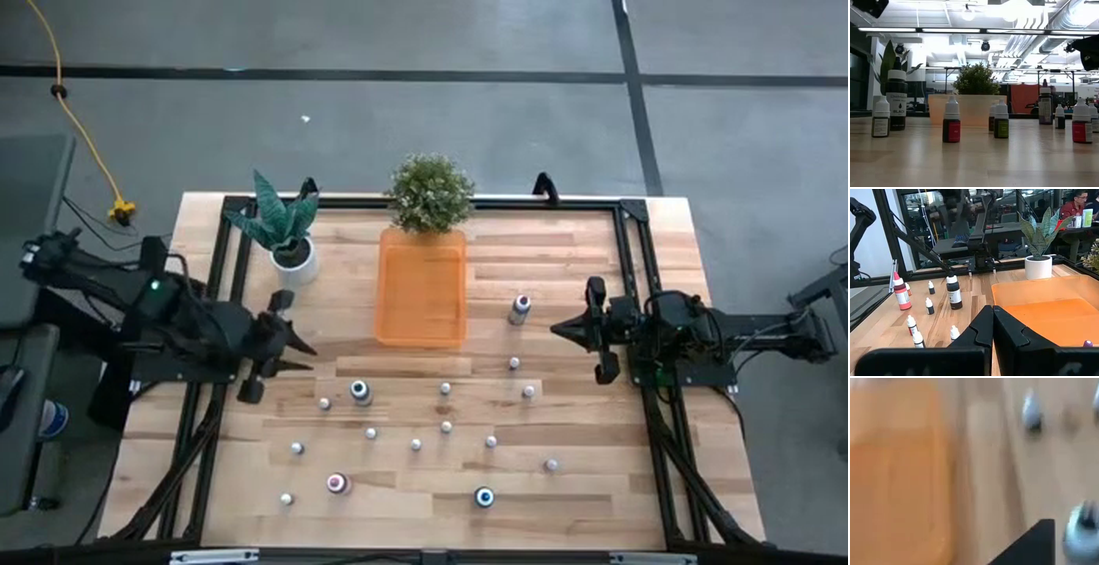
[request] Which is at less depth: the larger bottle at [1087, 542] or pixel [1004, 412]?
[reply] the larger bottle at [1087, 542]
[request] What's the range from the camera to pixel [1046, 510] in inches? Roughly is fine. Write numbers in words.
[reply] fourteen inches
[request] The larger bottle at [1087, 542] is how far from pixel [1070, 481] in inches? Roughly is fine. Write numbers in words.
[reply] five inches
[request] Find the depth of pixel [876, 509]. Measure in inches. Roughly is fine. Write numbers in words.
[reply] sixteen inches
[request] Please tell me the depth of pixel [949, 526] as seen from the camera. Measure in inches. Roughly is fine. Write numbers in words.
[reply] fifteen inches
